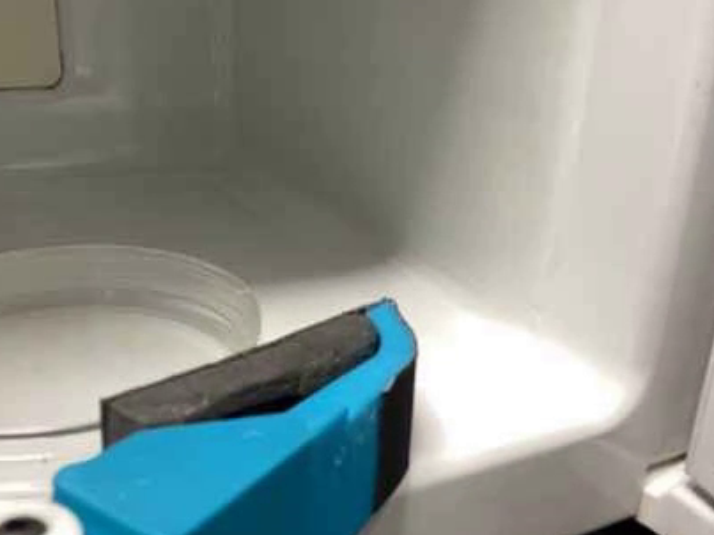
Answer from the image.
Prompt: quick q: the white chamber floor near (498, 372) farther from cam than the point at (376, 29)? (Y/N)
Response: N

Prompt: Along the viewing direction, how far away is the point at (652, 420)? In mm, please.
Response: Its depth is about 209mm.

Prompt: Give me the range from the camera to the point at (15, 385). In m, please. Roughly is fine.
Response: Close to 0.20m.

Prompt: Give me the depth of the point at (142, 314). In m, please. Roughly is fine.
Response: 0.23m.

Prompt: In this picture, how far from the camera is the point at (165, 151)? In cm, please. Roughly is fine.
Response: Close to 41cm.

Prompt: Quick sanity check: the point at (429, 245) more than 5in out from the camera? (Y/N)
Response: Y

